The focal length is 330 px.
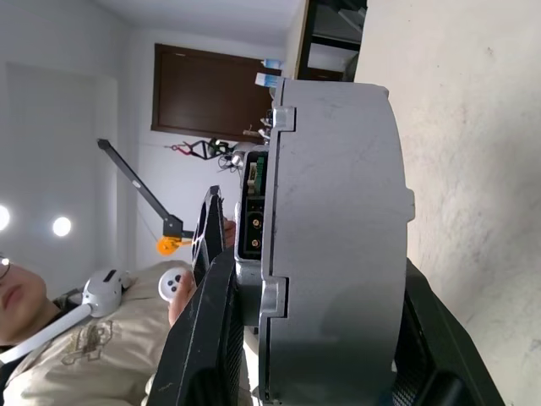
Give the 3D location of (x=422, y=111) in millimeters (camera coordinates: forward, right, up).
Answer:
(371, 173, 103)

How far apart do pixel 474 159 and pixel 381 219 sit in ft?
0.857

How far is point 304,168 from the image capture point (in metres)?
0.068

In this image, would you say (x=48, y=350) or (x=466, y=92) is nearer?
(x=466, y=92)

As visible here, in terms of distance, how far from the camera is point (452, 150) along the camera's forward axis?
306 mm

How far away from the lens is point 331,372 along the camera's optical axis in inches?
2.56

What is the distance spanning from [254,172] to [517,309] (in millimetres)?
226

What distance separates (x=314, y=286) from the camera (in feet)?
0.206

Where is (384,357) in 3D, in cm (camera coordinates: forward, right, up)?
(6.3, 2.2, -2.9)

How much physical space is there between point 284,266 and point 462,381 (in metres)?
0.036

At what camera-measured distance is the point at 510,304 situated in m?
0.224

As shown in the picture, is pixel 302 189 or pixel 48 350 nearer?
pixel 302 189

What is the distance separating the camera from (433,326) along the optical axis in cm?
6.3

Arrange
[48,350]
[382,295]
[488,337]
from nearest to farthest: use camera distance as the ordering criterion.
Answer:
1. [382,295]
2. [488,337]
3. [48,350]

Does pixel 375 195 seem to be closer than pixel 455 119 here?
Yes

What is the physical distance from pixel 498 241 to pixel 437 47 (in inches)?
8.92

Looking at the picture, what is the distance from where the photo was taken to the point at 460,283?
0.899 feet

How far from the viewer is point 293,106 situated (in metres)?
0.076

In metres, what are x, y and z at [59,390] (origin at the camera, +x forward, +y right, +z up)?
(0.619, -0.387, -0.350)

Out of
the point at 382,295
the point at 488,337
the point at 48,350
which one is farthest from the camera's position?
the point at 48,350

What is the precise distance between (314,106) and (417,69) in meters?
0.385

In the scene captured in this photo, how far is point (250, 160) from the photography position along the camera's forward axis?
8.7 cm
